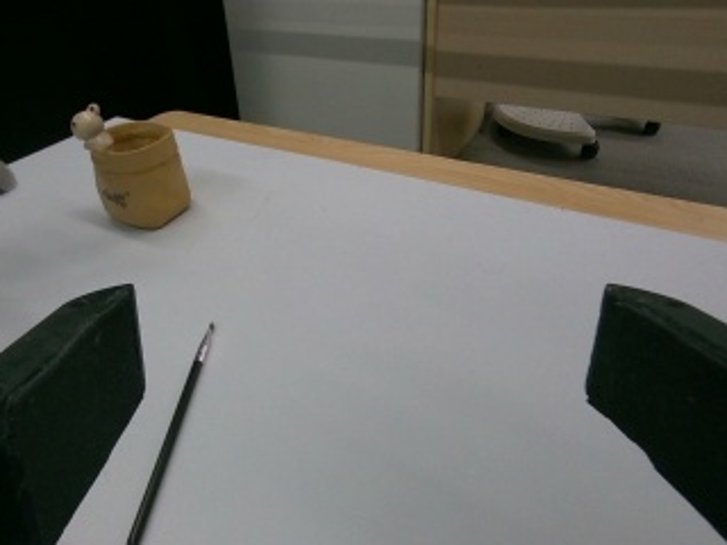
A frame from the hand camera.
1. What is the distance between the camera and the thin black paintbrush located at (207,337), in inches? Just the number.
12.9
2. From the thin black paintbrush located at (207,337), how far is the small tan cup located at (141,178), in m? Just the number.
0.173
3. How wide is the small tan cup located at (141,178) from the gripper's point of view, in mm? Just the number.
72
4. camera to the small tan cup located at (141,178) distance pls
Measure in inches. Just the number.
16.6
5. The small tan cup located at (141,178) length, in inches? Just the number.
4.0
